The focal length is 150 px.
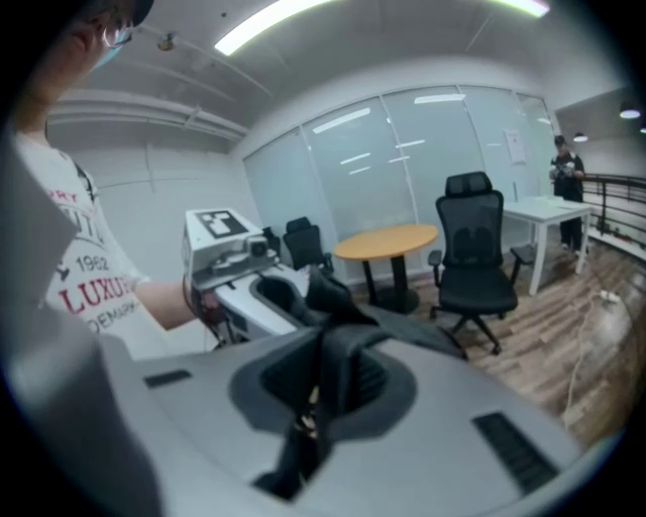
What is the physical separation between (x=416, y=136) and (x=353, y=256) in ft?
5.350

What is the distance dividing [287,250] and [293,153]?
4.526 feet

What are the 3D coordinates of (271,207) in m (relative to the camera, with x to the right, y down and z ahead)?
(-0.825, -0.700, 2.149)

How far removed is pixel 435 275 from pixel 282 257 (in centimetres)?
202.2

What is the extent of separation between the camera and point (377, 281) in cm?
203.8

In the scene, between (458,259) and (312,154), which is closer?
(458,259)

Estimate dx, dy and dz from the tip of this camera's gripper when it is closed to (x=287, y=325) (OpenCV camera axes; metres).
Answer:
(-0.024, 0.004, 0.007)

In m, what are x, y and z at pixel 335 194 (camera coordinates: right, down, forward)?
(0.119, -0.753, 1.837)

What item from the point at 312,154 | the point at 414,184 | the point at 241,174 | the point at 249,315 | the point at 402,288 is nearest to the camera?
the point at 249,315

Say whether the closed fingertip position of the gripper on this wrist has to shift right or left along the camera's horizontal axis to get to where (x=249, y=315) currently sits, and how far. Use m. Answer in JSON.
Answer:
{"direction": "left", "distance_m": 0.056}

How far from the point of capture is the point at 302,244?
204.5 cm

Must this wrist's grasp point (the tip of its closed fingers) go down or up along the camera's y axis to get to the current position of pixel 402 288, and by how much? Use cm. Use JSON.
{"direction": "down", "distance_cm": 26.2}

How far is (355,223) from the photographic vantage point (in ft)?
6.214

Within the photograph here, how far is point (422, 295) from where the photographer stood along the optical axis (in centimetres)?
150.4

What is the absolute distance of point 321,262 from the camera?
2.074 metres

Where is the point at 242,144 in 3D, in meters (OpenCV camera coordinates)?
(-1.310, -1.719, 1.911)

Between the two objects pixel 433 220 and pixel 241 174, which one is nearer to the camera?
pixel 433 220

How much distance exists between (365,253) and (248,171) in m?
2.192

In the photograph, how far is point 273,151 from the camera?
1856 mm

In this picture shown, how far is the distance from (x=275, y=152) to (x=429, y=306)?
8.820 feet

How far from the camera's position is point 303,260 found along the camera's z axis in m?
2.110

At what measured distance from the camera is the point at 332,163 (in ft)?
5.633

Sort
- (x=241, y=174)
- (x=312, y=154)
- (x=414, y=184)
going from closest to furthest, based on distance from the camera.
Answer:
(x=414, y=184)
(x=312, y=154)
(x=241, y=174)

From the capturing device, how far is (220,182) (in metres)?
1.827

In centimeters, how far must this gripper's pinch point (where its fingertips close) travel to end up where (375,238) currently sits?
145.3

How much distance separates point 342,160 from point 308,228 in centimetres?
97.5
